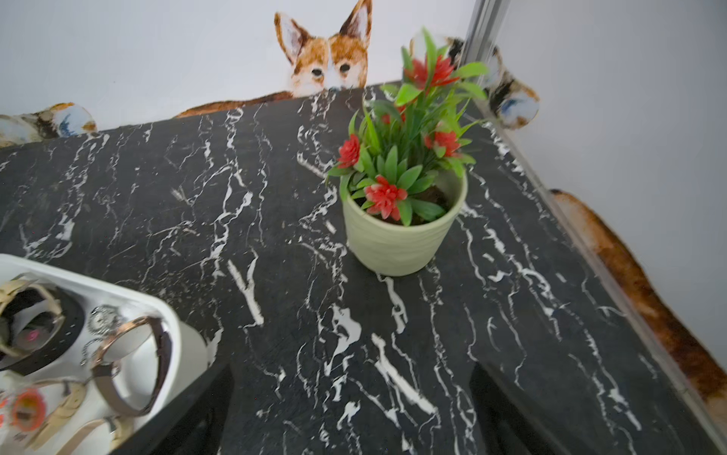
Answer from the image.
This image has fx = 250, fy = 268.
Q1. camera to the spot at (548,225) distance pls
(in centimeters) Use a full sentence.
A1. The spot at (548,225) appears at a camera distance of 28.8 cm.

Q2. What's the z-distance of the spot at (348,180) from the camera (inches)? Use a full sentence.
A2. The distance between the lens and the spot at (348,180) is 8.0 in.

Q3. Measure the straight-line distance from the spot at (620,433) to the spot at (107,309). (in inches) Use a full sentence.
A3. Between the spot at (620,433) and the spot at (107,309), the distance is 18.2 in.

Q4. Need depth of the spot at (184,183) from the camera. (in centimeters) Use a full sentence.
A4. The depth of the spot at (184,183) is 34.3 cm.

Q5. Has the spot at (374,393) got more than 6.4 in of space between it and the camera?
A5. yes

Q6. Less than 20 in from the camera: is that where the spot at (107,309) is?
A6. yes

